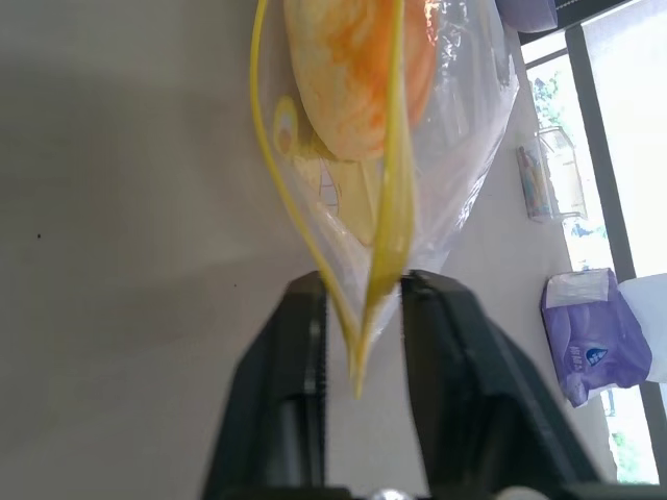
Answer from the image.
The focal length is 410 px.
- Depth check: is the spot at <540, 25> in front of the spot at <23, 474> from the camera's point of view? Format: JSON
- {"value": false}
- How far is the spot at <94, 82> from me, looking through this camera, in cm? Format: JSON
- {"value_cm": 9.1}
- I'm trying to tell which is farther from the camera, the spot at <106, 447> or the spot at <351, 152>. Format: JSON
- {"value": "spot at <351, 152>"}
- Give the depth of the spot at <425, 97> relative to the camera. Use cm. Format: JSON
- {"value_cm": 13.4}
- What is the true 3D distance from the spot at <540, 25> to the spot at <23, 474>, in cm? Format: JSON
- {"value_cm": 58.2}
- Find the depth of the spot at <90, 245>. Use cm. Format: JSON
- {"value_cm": 8.4}
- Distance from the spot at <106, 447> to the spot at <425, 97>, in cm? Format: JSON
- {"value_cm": 12.9}
